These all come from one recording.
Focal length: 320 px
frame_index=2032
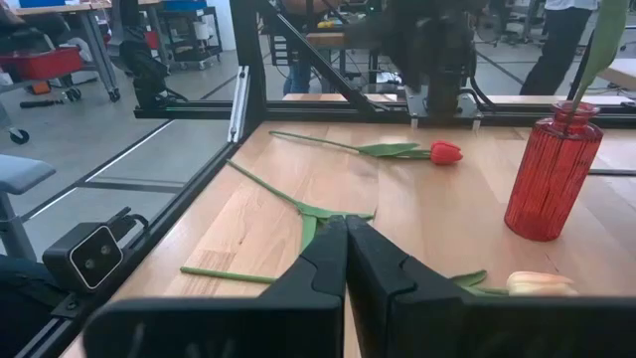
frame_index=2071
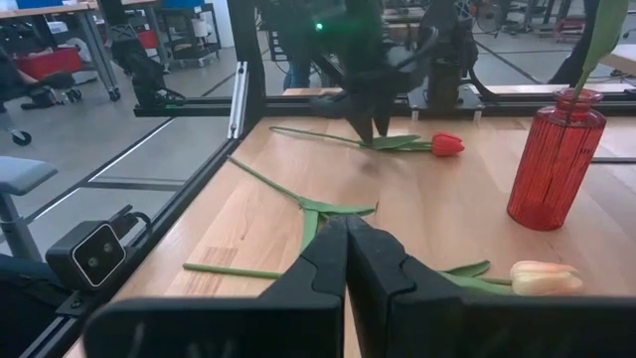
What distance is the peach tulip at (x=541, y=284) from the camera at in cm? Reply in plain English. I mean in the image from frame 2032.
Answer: 23.9 centimetres or so.
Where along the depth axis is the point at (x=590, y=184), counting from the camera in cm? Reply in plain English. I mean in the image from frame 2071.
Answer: I'd estimate 37.9 centimetres.
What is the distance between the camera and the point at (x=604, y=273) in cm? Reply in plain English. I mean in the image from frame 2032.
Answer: Approximately 28.2 centimetres.
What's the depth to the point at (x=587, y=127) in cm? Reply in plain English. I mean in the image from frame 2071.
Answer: 26.7 centimetres, roughly.
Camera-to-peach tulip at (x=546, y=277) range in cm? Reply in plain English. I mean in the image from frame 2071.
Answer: It's roughly 23.4 centimetres from the lens.
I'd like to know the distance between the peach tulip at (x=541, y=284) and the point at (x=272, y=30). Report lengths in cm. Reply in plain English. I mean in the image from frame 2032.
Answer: Just about 53.4 centimetres.
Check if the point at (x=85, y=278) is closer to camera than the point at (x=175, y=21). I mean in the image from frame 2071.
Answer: Yep.
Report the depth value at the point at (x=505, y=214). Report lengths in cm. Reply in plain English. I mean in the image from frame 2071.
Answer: That's 34.4 centimetres.
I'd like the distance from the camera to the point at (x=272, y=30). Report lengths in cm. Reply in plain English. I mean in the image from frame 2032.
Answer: I'd say 56.8 centimetres.
